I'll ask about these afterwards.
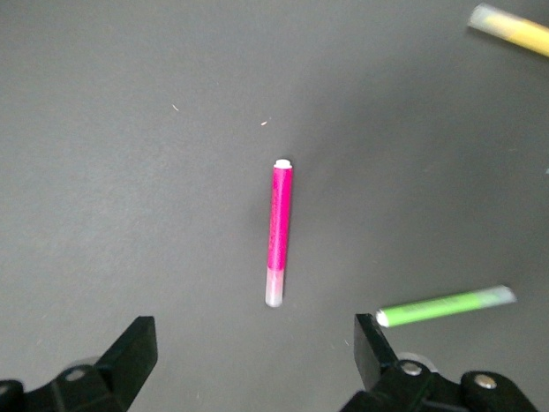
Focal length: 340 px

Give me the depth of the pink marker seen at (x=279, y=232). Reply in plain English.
Measured from the camera, the pink marker seen at (x=279, y=232) is 0.307 meters away.
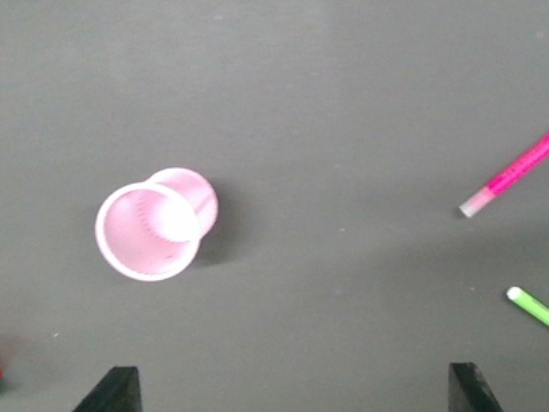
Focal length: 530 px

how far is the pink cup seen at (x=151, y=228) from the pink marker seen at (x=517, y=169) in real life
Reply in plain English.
The distance of the pink marker seen at (x=517, y=169) from the pink cup seen at (x=151, y=228) is about 0.388 meters.
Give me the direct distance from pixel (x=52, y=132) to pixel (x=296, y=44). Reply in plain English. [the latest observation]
As the crow flies, pixel (x=52, y=132) to pixel (x=296, y=44) is 0.268 meters.
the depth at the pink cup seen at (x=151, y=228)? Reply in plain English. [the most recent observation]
The range from the camera to the pink cup seen at (x=151, y=228) is 0.573 meters.
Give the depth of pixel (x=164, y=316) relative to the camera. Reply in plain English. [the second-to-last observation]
From where the picture was taken, pixel (x=164, y=316) is about 0.325 meters away.
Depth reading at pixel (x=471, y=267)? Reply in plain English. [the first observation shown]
The distance between the lens and pixel (x=471, y=267) is 0.334 meters.
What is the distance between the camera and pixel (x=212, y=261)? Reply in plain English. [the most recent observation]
The camera sees pixel (x=212, y=261) at a depth of 0.584 meters.
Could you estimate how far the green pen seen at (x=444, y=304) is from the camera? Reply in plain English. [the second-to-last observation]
Relative to the camera, the green pen seen at (x=444, y=304) sits at a depth of 0.327 meters.
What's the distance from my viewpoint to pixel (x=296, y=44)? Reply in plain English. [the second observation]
The camera sees pixel (x=296, y=44) at a depth of 0.520 meters.
